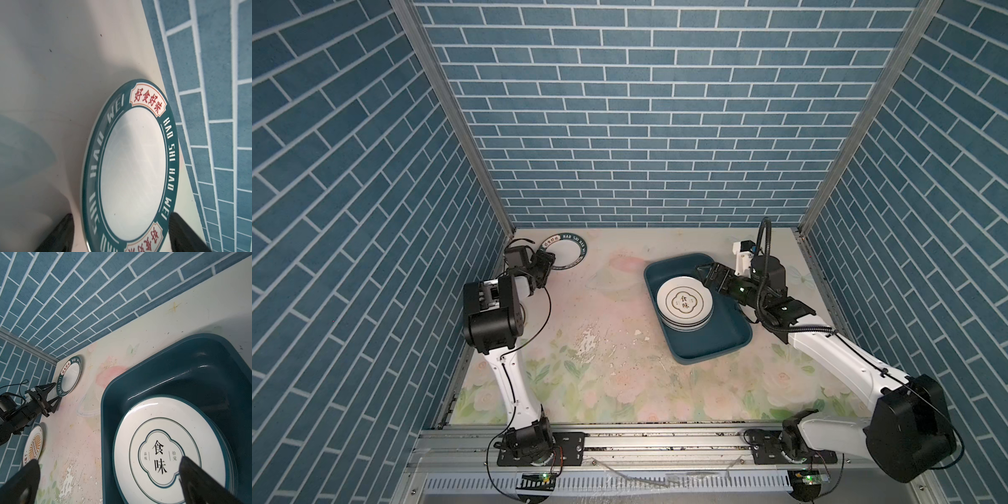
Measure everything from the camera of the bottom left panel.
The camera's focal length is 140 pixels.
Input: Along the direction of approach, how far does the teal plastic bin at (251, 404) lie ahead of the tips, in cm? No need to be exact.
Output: 10 centimeters
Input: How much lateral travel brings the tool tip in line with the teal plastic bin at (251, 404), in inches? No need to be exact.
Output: right: 8 inches
